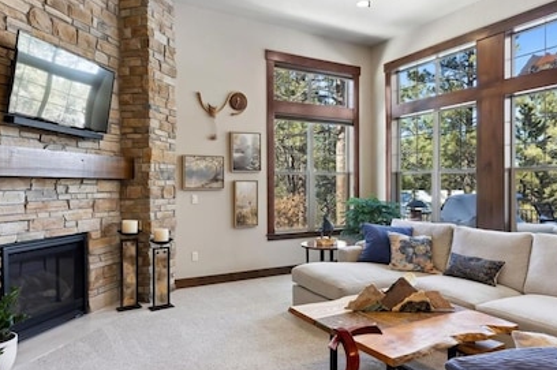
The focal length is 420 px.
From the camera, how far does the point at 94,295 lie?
417 cm

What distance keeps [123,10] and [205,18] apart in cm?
103

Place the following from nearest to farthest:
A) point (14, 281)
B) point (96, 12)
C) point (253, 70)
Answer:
point (14, 281) → point (96, 12) → point (253, 70)

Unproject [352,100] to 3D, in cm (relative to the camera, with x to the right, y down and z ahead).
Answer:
(116, -131, 652)

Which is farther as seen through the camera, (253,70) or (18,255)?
(253,70)

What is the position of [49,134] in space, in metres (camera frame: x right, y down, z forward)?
(-1.98, -0.44, 3.72)

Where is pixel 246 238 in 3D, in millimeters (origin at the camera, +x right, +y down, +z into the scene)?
(-419, 709, 5558)

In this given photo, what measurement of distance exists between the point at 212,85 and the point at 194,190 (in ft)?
4.39

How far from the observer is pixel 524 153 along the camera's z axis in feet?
15.0

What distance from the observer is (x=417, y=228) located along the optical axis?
4.43 metres

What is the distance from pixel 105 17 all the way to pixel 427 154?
428 cm

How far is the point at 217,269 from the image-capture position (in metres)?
5.34

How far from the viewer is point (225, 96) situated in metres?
5.41

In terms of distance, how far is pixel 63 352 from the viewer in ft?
10.4

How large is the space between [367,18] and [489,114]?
1.98 m

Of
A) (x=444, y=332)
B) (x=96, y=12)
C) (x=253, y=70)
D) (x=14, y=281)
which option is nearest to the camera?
(x=444, y=332)

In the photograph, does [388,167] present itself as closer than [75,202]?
No

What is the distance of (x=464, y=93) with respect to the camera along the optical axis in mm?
5115

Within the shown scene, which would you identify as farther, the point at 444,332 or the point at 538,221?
the point at 538,221

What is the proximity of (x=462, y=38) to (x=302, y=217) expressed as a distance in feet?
10.3

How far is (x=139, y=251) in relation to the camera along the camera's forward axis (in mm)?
4570

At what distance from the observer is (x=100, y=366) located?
2.93m

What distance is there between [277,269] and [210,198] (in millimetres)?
1399
